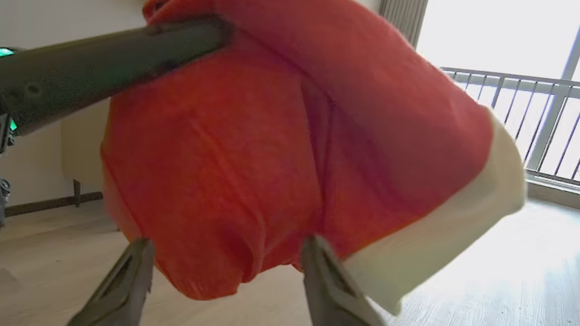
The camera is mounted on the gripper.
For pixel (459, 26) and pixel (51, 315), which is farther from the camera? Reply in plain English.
My answer is pixel (459, 26).

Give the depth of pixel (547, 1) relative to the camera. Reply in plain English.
I'd say 323 cm.

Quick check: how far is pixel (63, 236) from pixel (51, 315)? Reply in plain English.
I'd say 43 cm.

